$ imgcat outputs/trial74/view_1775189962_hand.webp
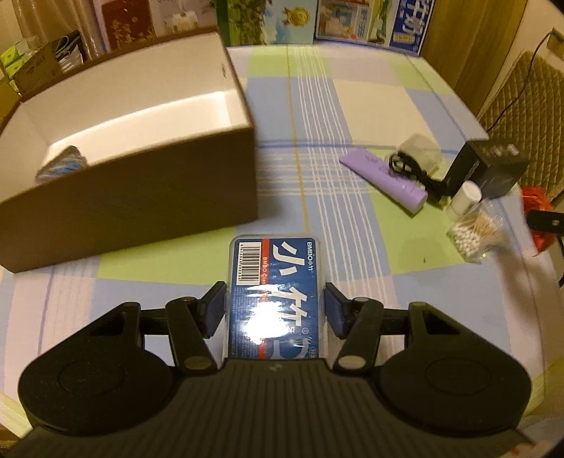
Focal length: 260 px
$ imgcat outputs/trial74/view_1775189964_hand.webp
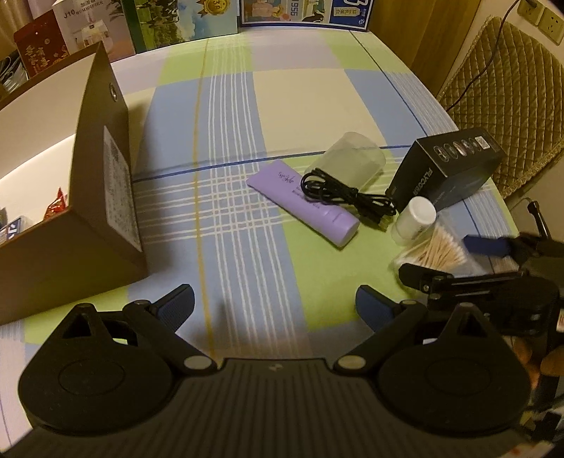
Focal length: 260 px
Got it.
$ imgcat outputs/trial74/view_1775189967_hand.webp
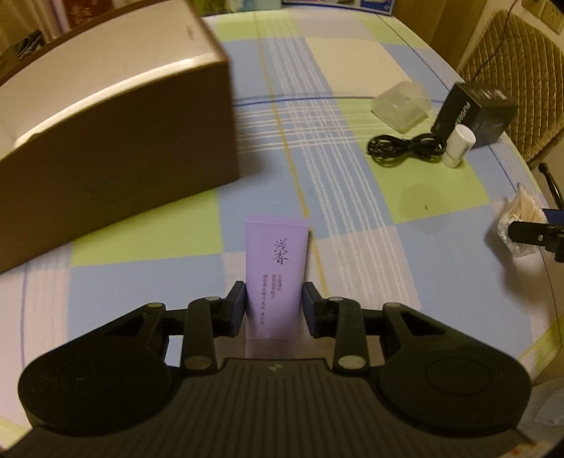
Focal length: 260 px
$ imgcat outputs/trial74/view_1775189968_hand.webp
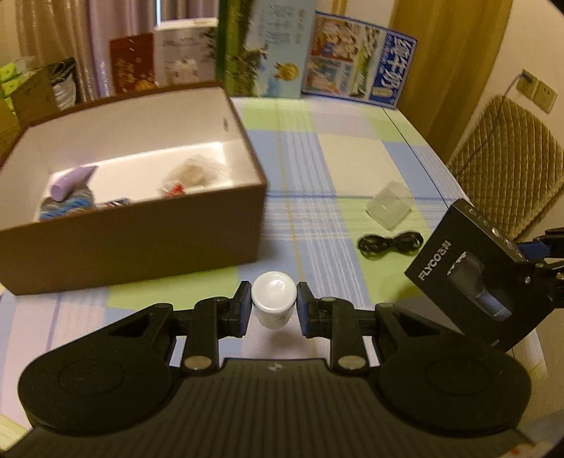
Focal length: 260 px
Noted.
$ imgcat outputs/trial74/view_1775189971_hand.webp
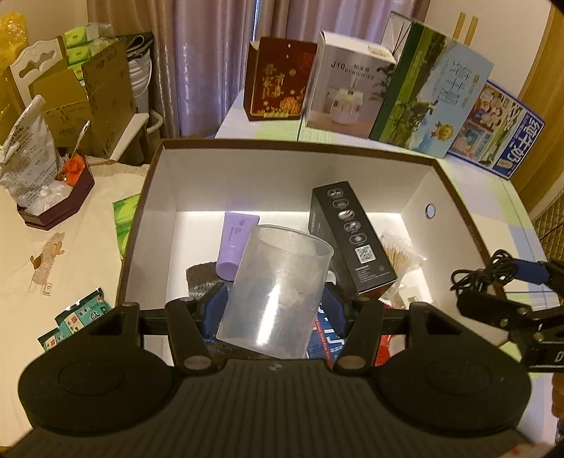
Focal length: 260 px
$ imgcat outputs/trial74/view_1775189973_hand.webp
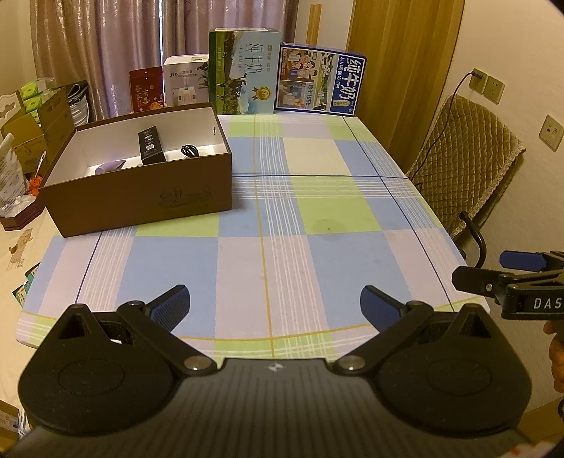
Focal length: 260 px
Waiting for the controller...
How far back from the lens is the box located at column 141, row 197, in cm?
37.9
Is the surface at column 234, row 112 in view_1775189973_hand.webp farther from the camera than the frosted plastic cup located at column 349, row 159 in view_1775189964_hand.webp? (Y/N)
Y
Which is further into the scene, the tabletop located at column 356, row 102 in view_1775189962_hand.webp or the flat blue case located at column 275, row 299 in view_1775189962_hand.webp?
tabletop
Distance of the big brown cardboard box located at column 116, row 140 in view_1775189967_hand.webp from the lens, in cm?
13.4
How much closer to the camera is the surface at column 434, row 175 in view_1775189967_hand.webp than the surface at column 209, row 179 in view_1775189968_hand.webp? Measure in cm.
12.6
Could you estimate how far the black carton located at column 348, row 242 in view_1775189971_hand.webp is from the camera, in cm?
23.8
